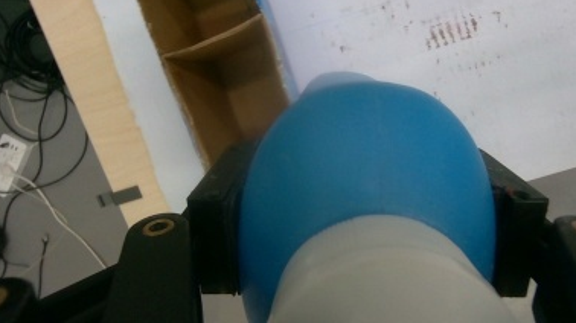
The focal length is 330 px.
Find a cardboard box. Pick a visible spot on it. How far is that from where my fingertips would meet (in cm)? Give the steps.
Where the fingertips would meet: at (346, 162), depth ≈ 11.4 cm
Cardboard box: at (204, 20), depth ≈ 44.1 cm
Ahead = object depth - fingertip depth = 44.1 - 11.4 = 32.7 cm
Right of the fingertips ≈ -16.2 cm
Down from the fingertips ≈ -16.9 cm
Total distance = √(ahead² + right² + down²) = √(32.7² + (-16.2)² + (-16.9)²) = 40.2 cm
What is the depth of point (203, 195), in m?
0.076
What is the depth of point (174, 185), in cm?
49.6
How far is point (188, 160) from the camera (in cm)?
48.8
